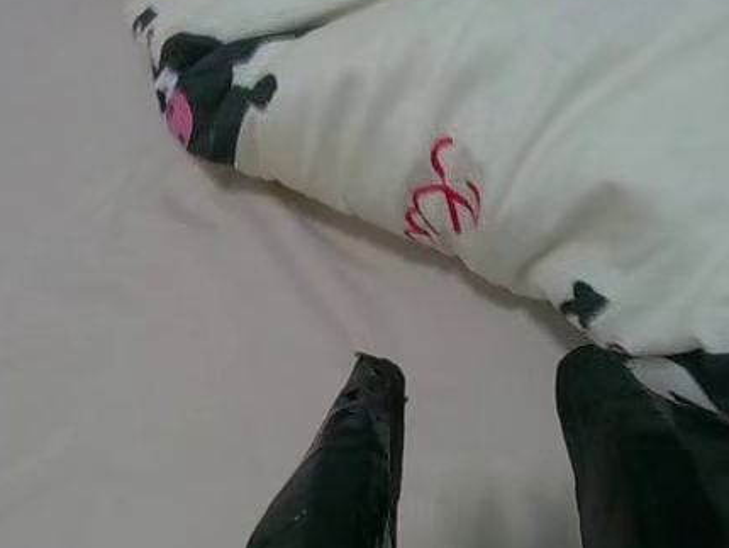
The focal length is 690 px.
how far away is point (280, 284) from the camera in this shot
(in millimeters) Approximately 422 mm
How far is point (197, 542) from me, looking through this camera in millimeters? Approximately 358 mm
how far point (197, 542) from point (205, 221)
(in millimeters) Approximately 203 mm
Let me know the depth of point (82, 277). (in millimeters) Approximately 476 mm
Ranking point (205, 221) and point (497, 116) by distance from the camera, which comes out farther? Point (205, 221)
